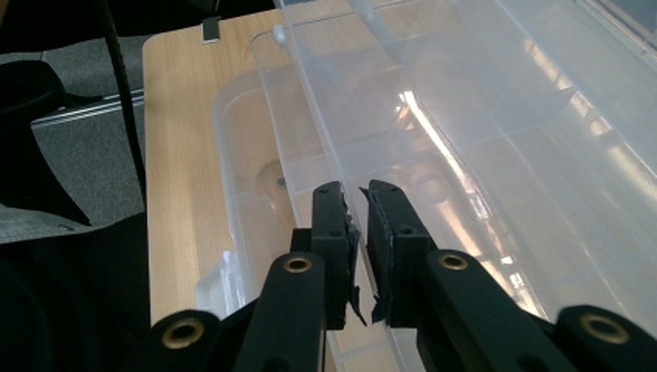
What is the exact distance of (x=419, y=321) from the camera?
79mm

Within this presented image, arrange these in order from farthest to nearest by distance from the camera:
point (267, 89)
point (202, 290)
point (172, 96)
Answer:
1. point (172, 96)
2. point (267, 89)
3. point (202, 290)

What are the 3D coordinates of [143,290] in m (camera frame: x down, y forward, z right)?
(0.106, 0.339, -0.187)

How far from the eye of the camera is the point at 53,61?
141.8cm

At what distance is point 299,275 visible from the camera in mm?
66

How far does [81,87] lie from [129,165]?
1.617 ft

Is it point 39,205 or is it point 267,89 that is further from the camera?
point 39,205

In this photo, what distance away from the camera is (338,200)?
9.6 cm

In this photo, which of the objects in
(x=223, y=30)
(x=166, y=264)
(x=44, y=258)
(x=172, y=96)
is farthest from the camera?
(x=223, y=30)

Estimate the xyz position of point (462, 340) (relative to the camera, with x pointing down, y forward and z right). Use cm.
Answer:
(2.5, 5.4, 2.2)

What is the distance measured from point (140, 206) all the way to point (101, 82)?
646 millimetres

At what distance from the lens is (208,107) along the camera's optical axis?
1.232 ft

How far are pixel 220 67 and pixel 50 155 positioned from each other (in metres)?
1.11

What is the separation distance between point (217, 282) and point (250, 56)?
305 mm

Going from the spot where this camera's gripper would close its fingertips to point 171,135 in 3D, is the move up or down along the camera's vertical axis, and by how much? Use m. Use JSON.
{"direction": "up", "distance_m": 0.060}

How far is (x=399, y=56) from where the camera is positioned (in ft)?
0.84

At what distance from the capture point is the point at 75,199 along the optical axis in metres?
1.06

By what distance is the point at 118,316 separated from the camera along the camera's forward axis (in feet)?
1.04

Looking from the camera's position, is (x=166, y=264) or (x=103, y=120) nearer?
(x=166, y=264)

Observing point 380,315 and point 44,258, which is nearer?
point 380,315

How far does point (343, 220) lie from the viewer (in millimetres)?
85

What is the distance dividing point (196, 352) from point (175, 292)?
0.822 ft

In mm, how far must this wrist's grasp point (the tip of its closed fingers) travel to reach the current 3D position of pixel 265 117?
185

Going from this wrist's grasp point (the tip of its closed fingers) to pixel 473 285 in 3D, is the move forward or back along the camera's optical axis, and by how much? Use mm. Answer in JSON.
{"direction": "back", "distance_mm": 50}

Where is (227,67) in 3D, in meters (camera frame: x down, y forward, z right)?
(-0.144, 0.408, -0.122)

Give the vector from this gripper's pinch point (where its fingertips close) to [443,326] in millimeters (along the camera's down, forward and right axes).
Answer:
(19, -51, 12)

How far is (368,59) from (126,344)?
1.065 ft
